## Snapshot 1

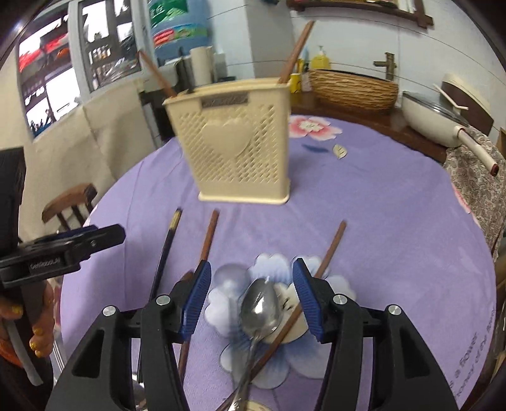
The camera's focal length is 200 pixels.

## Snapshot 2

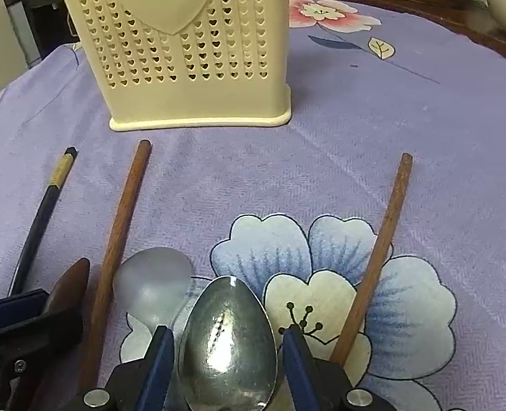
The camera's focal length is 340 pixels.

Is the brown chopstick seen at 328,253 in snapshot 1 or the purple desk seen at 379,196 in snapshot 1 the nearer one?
the brown chopstick
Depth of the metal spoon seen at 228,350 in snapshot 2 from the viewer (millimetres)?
107 mm
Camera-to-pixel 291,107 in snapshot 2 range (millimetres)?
241 mm
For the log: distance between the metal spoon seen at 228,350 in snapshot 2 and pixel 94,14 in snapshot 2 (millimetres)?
197 mm
